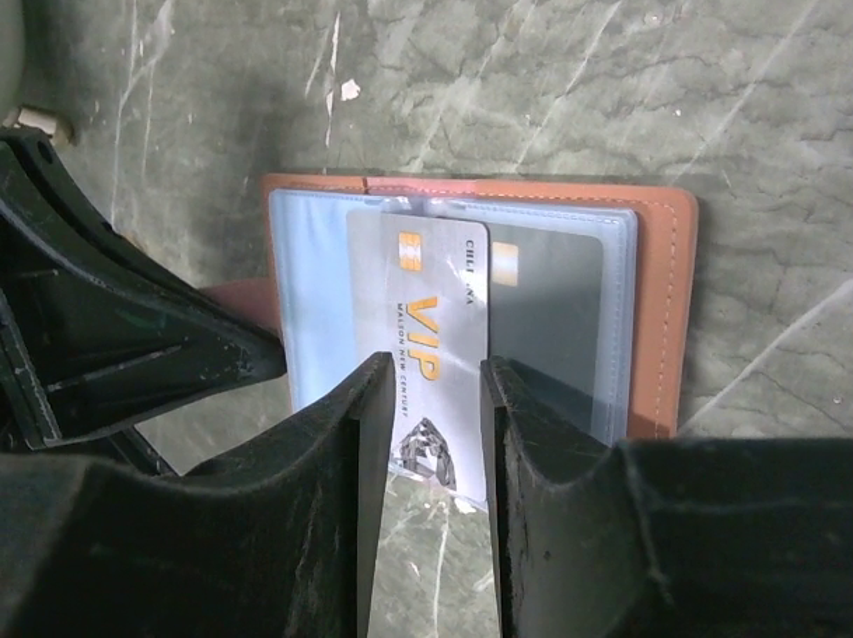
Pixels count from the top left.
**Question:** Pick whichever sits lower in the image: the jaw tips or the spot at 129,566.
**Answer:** In the image, the spot at 129,566 appears lower than the jaw tips.

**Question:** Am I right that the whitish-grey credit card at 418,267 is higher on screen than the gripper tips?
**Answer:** Yes.

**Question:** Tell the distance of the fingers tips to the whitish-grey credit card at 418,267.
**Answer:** It measures 30 millimetres.

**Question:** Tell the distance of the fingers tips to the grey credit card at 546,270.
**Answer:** It measures 37 millimetres.

